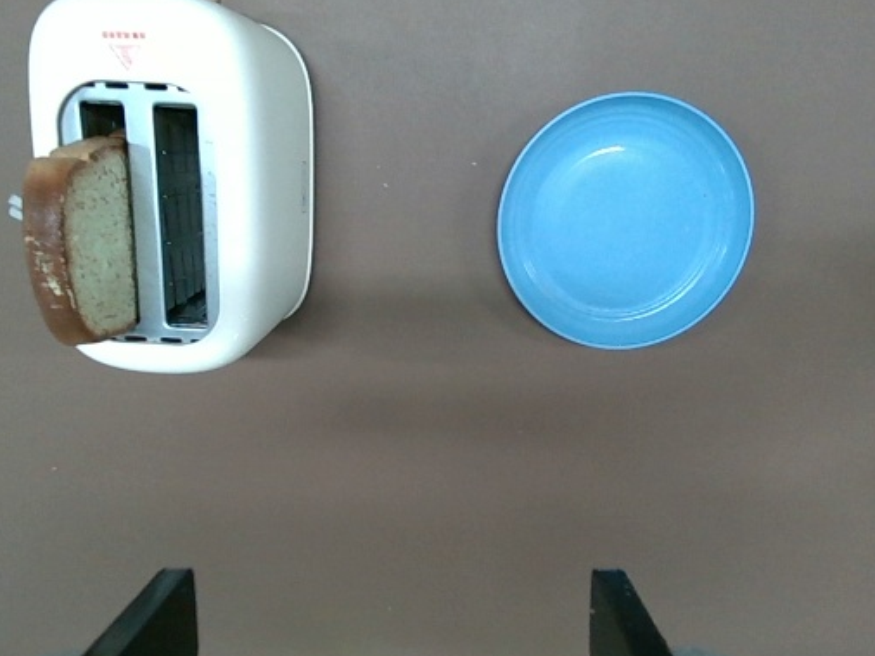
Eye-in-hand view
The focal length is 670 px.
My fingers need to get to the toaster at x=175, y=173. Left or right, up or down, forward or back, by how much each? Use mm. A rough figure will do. Left 148mm, up 134mm, forward 250mm.
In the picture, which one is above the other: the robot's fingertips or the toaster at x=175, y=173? The toaster at x=175, y=173.
